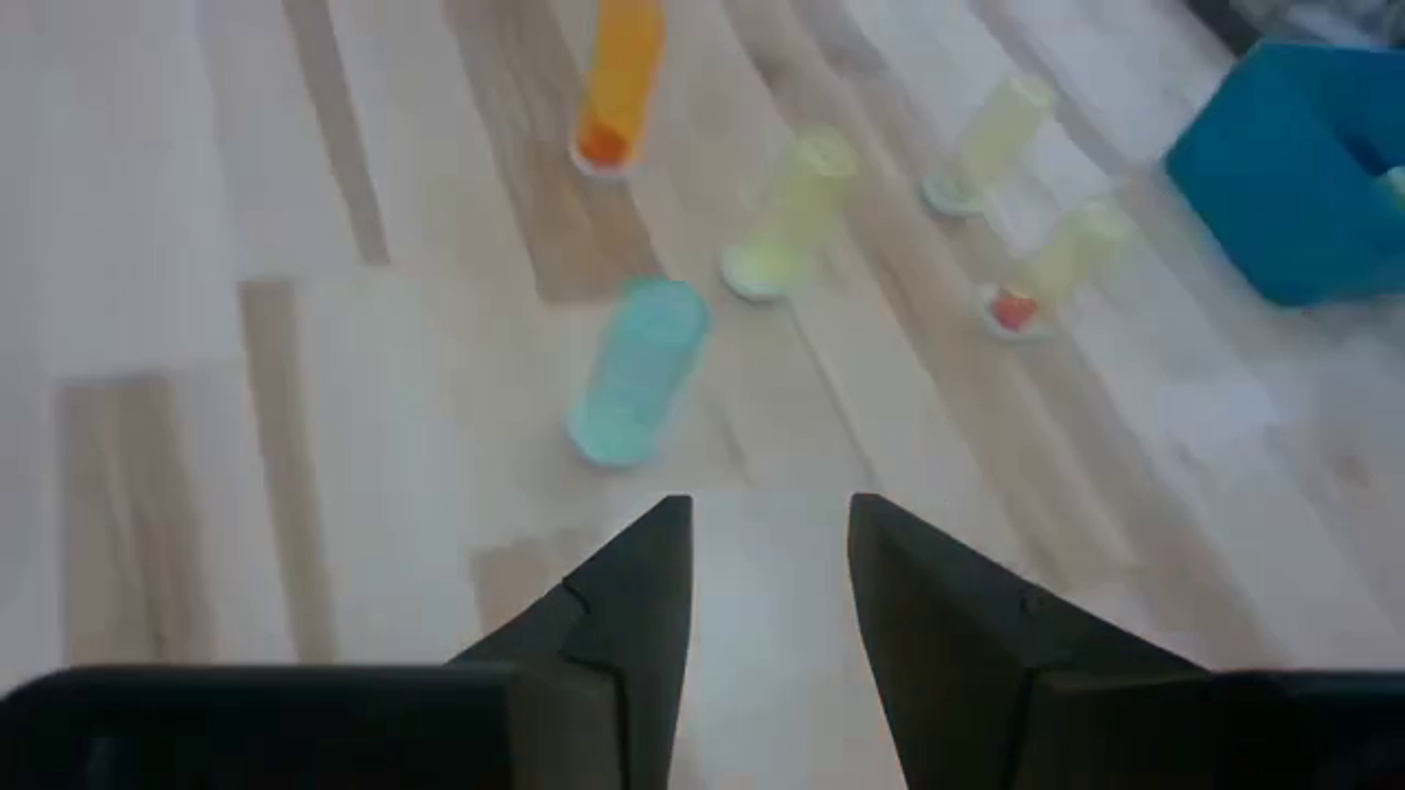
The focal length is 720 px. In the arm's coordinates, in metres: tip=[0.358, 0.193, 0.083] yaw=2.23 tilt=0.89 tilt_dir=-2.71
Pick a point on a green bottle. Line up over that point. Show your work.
Green bottle: pixel (639, 371)
Where the gripper would land: (639, 639)
Offset right in the image ≈ -0.012 m
Offset up in the image ≈ 0.055 m
Image right, in the arm's axes = (cos(yaw), sin(yaw)) = (cos(2.23), sin(2.23)) = (-0.612, 0.790)
Image up, in the arm's axes = (-sin(yaw), cos(yaw)) = (-0.790, -0.612)
Move = offset right × image right + offset up × image up = -0.012 × (-0.612, 0.790) + 0.055 × (-0.790, -0.612) = (-0.036, -0.043) m
New position = tip + move = (0.358, 0.193) + (-0.036, -0.043) = (0.322, 0.150) m
Distance to move = √((-0.036)² + (-0.043)²) = 0.056 m
Lined up to begin with (within 0.02 m)? 0.056 ≥ 0.02, so no
